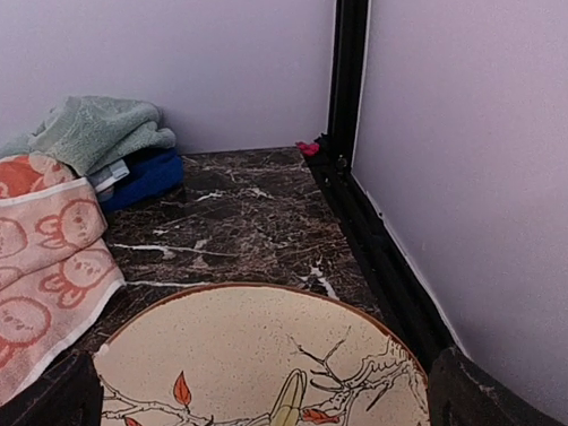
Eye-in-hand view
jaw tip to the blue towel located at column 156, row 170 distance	30 centimeters
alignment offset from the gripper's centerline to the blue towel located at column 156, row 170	left: 11 centimeters, then down: 6 centimeters
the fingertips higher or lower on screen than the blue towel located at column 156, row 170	lower
